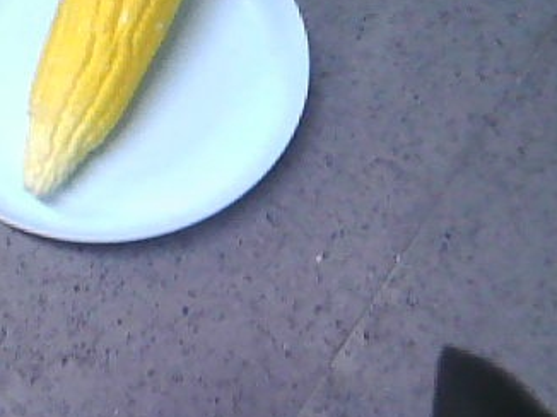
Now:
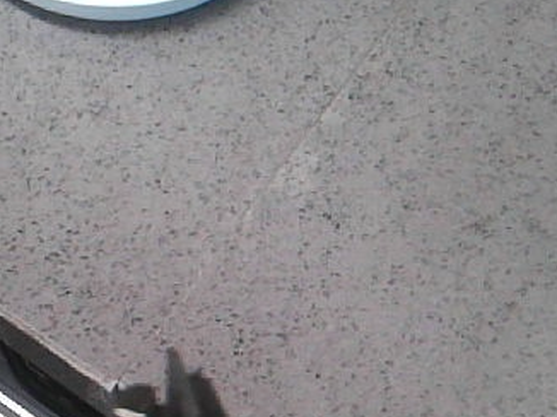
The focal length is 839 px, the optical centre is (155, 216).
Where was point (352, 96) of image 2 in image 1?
[368, 334]
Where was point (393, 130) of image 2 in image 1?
[413, 380]
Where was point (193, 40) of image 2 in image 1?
[192, 259]
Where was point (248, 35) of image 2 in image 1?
[253, 251]
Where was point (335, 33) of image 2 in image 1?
[350, 247]
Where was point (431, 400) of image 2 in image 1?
out of view
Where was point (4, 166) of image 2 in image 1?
out of view
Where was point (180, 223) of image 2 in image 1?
out of view
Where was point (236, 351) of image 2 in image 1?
out of view
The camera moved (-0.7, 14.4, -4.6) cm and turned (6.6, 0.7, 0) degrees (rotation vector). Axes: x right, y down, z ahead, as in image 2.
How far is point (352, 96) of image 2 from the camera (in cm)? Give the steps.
Match in image 1: (368, 334)
Lens distortion: small
Without the rotation = (368, 334) rotated by (-6.6, -0.7, 0) degrees = (362, 434)
Shift in y = 434 - 96 = 338 px
Pixels from centre = 434 - 216 = 218 px
Depth = (focal length * move down - pixels from centre * move ahead) / shift = (839 * 14.4 - 218 * (-4.6)) / 338 = (12081.6 - (-1002.8)) / 338 = 13084.4 / 338 = 38.7 cm
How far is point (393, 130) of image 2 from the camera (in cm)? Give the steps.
Match in image 1: (413, 380)
Lens distortion: small
Without the rotation = (413, 380) rotated by (-6.6, -0.7, 0) degrees = (409, 482)
Shift in y = 482 - 130 = 352 px
Pixels from centre = 482 - 216 = 266 px
Depth = (focal length * move down - pixels from centre * move ahead) / shift = (839 * 14.4 - 266 * (-4.6)) / 352 = (12081.6 - (-1223.6)) / 352 = 13305.2 / 352 = 37.8 cm
